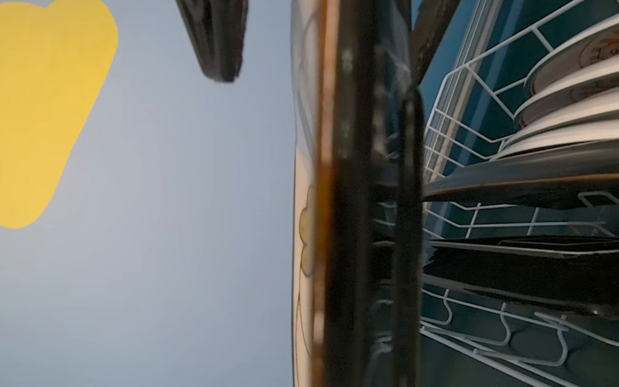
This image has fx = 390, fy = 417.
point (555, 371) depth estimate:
31.7 cm
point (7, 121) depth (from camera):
48.6 cm
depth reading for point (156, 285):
49.9 cm
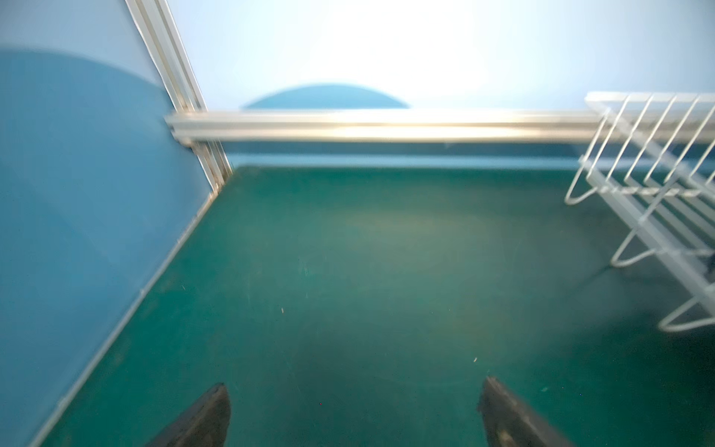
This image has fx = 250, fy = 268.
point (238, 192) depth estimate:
40.1 cm
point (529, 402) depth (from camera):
19.6 cm
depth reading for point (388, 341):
22.8 cm
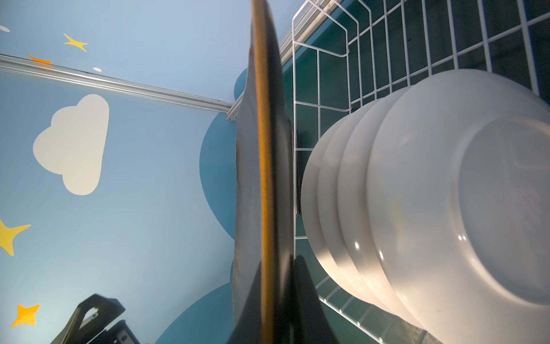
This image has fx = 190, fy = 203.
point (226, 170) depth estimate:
84.8 cm
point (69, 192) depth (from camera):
60.0 cm
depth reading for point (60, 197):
58.9 cm
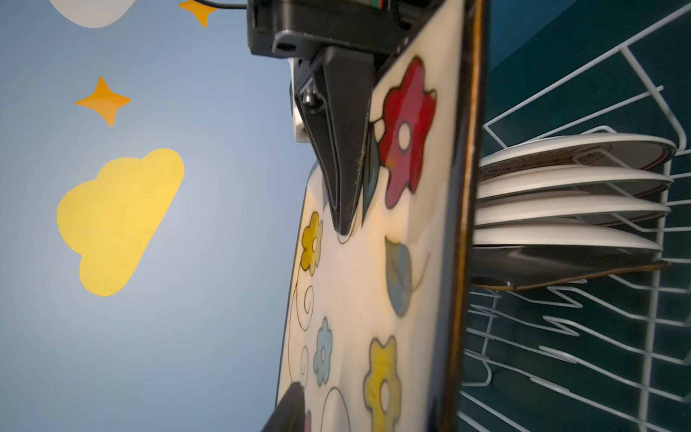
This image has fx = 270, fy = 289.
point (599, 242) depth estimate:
15.7 cm
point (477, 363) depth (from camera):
34.6 cm
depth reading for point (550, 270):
14.6 cm
